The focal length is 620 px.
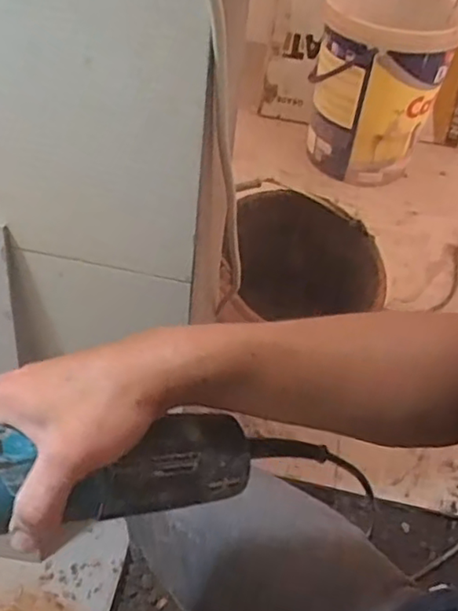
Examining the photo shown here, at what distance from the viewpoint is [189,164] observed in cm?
48.7

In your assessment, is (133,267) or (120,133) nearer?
(120,133)

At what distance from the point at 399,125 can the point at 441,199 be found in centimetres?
25.4

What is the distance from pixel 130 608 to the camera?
81.7 centimetres

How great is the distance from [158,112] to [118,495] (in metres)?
0.270

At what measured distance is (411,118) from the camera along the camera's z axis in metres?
1.395

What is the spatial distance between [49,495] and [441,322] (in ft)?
0.870

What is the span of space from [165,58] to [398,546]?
31.61 inches

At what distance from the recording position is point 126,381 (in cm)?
34.1

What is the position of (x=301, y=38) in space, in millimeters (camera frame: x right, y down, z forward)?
(181, -672, 1626)

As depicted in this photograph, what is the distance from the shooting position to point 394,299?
4.185 ft

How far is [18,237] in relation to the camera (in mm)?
568

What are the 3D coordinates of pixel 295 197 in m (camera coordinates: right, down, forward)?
(0.112, -0.181, 1.072)

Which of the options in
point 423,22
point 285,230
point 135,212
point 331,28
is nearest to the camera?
point 135,212

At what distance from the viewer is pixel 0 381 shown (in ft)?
1.163

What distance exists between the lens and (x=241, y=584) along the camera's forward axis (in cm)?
54.8

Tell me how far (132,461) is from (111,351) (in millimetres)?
66

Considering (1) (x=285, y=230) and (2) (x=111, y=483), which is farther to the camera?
(1) (x=285, y=230)

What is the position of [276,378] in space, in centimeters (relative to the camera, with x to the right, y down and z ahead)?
(2.9, 4.6, 38.4)

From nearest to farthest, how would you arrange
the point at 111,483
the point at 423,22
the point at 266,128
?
the point at 111,483 → the point at 423,22 → the point at 266,128

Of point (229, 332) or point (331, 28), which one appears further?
point (331, 28)

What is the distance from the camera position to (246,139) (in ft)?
5.940

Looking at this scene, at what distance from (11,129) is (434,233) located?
3.696 feet
